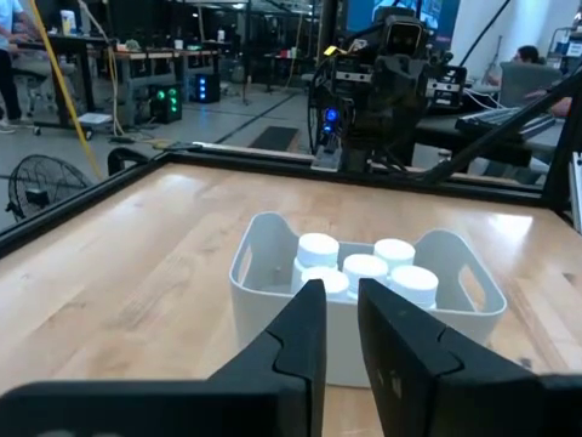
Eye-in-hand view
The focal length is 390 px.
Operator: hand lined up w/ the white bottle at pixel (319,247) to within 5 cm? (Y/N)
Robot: N.
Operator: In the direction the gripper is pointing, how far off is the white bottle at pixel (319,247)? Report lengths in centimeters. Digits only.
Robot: 21.0
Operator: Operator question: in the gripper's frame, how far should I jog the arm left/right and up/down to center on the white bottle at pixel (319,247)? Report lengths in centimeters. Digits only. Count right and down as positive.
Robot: [0.3, 7.8]
